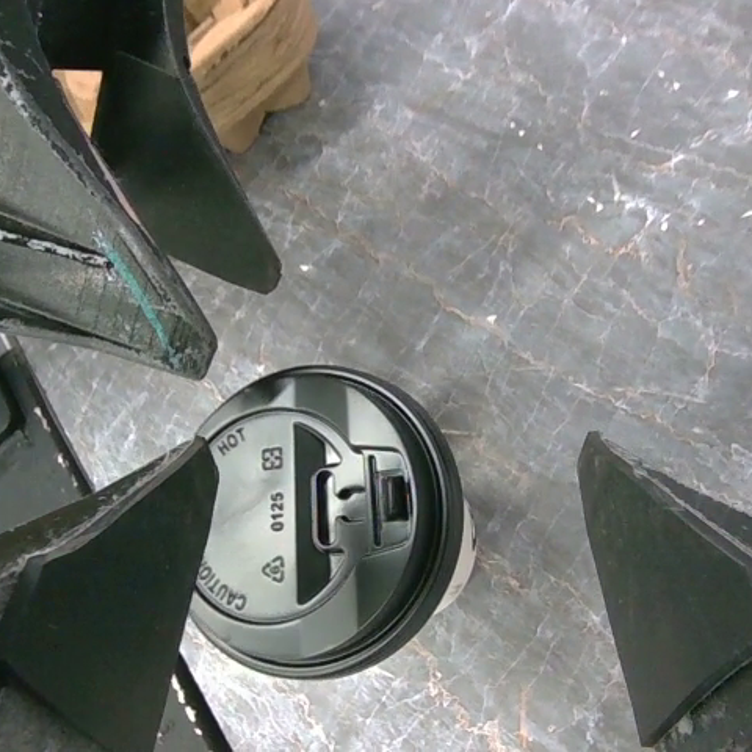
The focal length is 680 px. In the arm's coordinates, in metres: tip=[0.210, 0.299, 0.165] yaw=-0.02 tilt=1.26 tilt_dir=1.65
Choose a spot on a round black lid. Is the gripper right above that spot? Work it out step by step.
Round black lid: at (325, 571)
Going straight down, the gripper lands at: (432, 485)
Offset right in the picture ≈ -0.029 m
Offset up in the picture ≈ -0.022 m
Picture right, in the arm's axes = (cos(yaw), sin(yaw)) = (cos(-0.02), sin(-0.02)) = (1.000, -0.020)
Picture up, in the arm's axes = (-sin(yaw), cos(yaw)) = (0.020, 1.000)
Move = offset right × picture right + offset up × picture up = -0.029 × (1.000, -0.020) + (-0.022) × (0.020, 1.000) = (-0.029, -0.021) m
Goal = tip + move = (0.210, 0.299) + (-0.029, -0.021) = (0.181, 0.278) m
Distance to move = √((-0.029)² + (-0.021)²) = 0.036 m
Lined up (within 0.02 m)? 0.036 ≥ 0.02, so no
